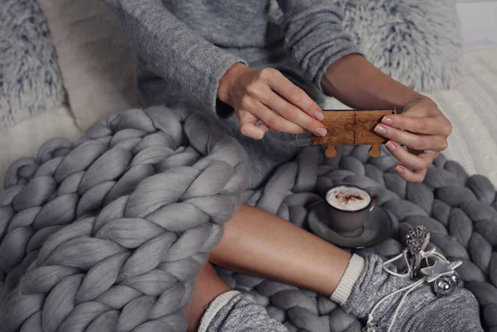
the coffee cup z-depth (feet): 4.2
measured depth of the gray saucer (feet): 4.3
camera-to-pixel column 166, row 118 distance (feet): 4.1
which nearer pixel column 110, row 229 vs pixel column 311, row 58: pixel column 110, row 229
range to pixel column 455, row 219 (feet): 4.3
